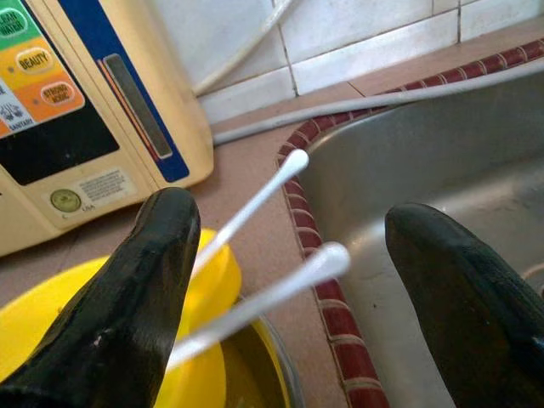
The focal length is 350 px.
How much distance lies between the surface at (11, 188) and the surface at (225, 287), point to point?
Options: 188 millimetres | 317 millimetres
188 millimetres
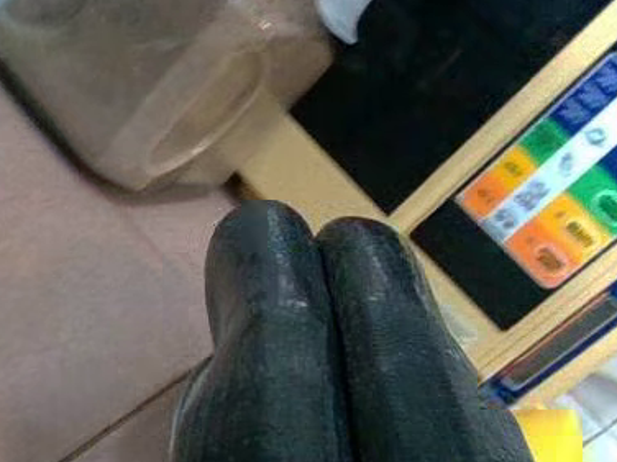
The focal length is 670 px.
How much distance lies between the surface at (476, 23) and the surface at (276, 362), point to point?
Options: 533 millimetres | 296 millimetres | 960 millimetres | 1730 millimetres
296 millimetres
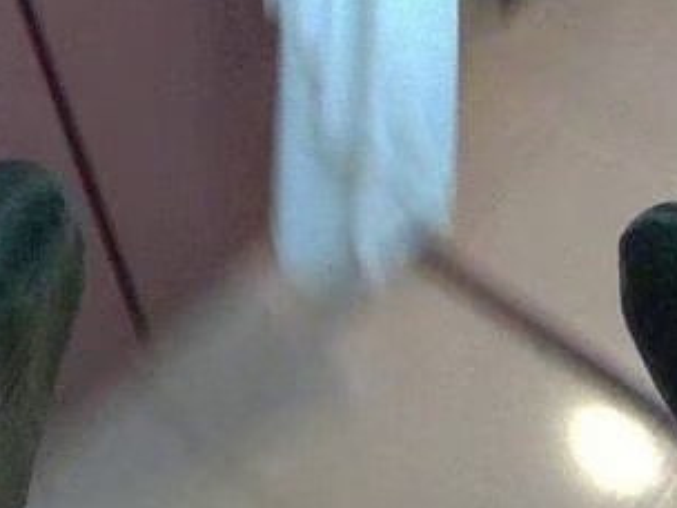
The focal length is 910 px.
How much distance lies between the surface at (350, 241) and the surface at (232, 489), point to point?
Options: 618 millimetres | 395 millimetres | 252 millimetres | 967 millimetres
252 millimetres
